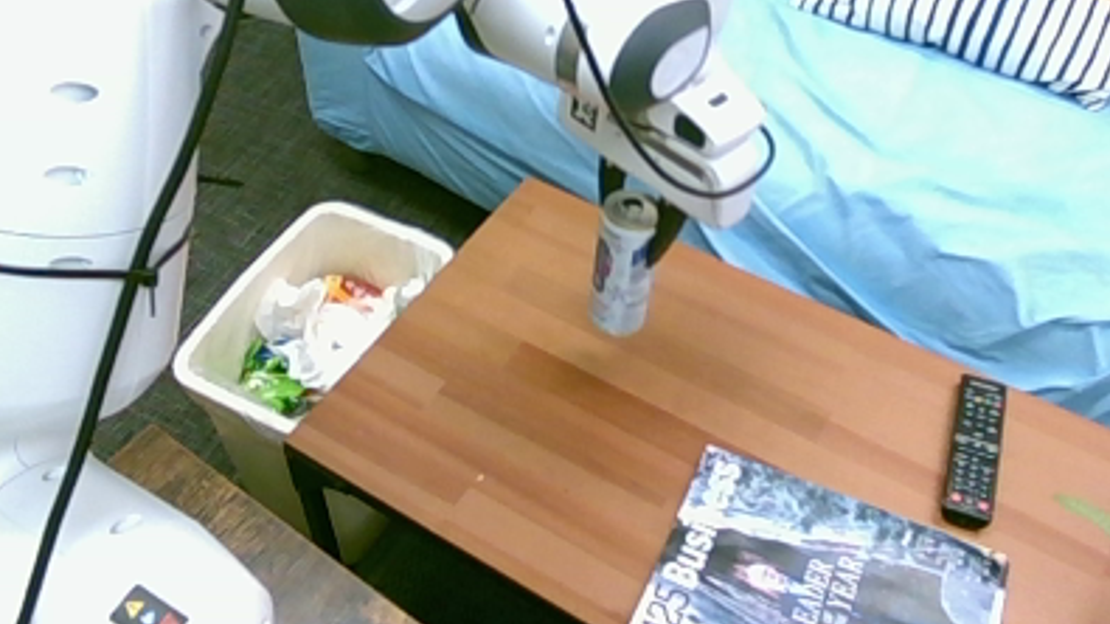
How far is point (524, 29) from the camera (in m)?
0.792
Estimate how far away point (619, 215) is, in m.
1.045
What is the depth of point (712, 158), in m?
0.876
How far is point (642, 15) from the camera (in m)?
0.754
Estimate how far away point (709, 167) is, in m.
0.885
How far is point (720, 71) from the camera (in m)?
0.891
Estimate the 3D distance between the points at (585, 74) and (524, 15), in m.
0.061
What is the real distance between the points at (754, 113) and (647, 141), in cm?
9.7
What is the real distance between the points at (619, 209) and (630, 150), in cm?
9.3
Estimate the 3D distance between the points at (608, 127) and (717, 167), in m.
0.127
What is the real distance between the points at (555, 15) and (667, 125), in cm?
15.8
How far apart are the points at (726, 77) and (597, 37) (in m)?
0.171
